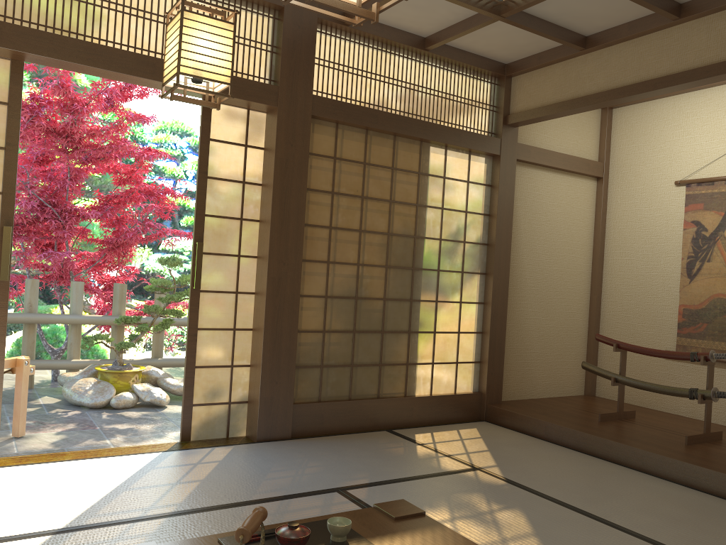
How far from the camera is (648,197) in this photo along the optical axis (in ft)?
18.6

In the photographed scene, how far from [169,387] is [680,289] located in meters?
4.59

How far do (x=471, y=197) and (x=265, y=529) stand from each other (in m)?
3.79

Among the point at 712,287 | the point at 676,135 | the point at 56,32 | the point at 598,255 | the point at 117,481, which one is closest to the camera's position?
the point at 117,481

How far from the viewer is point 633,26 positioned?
4.28 m

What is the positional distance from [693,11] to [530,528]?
3.25m

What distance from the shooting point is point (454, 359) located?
17.0 ft

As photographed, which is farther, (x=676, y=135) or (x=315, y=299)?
(x=676, y=135)

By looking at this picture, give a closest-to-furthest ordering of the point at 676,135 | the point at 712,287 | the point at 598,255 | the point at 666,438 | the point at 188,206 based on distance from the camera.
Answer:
1. the point at 666,438
2. the point at 712,287
3. the point at 676,135
4. the point at 598,255
5. the point at 188,206

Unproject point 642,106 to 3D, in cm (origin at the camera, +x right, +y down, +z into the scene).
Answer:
(257, -153, 578)

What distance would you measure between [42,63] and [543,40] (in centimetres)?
343

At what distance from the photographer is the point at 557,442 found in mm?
4636

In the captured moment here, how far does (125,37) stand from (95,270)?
4.49m

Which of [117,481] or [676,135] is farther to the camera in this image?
[676,135]

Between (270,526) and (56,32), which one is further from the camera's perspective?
(56,32)

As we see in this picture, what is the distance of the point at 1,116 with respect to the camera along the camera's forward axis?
3502mm

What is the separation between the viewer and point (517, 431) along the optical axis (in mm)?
4910

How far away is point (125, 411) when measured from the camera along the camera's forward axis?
17.1 ft

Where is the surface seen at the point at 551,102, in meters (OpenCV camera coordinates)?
(1.48, -1.33, 4.94)

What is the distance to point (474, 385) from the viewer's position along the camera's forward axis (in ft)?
17.4

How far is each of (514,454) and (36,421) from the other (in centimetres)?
351

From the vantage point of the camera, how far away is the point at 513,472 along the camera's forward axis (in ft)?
12.6

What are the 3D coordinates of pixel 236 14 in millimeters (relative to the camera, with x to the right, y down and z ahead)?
(-503, -1025, 2500)
